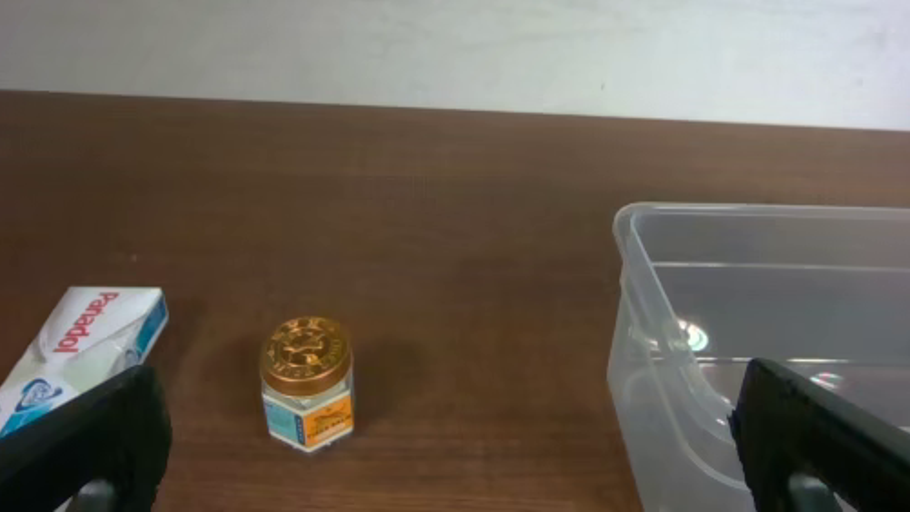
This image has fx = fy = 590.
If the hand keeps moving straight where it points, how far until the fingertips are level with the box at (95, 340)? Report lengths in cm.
15.0 cm.
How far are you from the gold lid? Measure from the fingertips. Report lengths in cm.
17.8 cm.
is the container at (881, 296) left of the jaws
Nope.
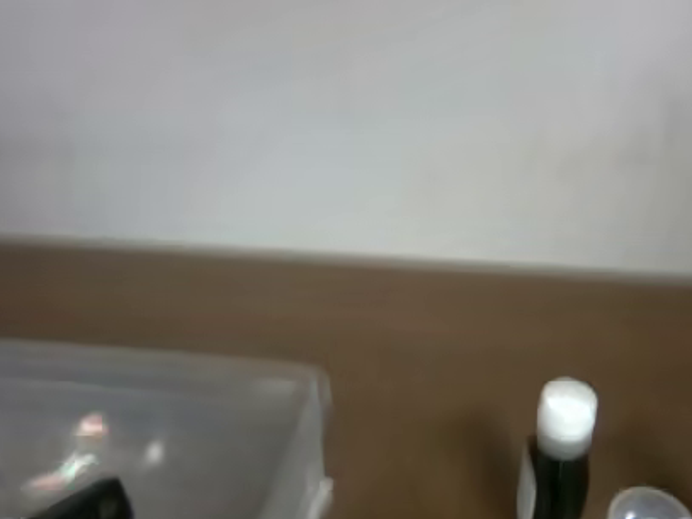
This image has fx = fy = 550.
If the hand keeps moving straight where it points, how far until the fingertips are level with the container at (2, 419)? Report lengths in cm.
26.0 cm.
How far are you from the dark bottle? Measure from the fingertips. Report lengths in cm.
23.9 cm.
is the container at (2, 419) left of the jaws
Yep.
